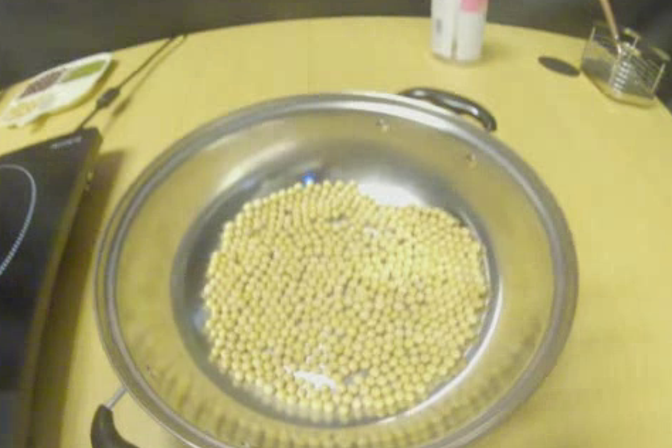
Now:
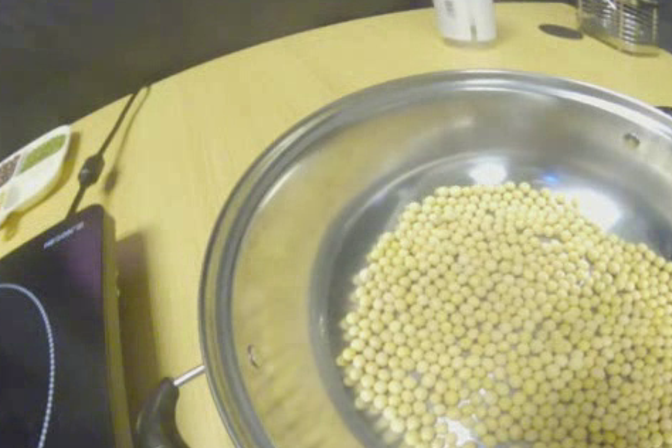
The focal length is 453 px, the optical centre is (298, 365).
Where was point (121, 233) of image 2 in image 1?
[105, 149]
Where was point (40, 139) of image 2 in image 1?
[85, 59]
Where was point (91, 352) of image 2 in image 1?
[50, 222]
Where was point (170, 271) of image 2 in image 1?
[127, 184]
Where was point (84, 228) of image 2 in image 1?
[80, 142]
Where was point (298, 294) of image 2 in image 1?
[182, 213]
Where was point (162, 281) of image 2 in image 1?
[115, 192]
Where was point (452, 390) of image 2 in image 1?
[249, 294]
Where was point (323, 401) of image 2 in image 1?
[165, 279]
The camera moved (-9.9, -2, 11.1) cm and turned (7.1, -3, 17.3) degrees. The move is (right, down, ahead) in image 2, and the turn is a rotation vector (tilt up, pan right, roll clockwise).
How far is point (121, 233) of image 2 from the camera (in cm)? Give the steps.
In image 1: (105, 149)
Lens distortion: too large to triangulate
Estimated depth ≈ 32.8 cm
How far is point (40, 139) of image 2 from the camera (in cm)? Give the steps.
In image 1: (85, 59)
Lens distortion: too large to triangulate
Estimated depth ≈ 43.5 cm
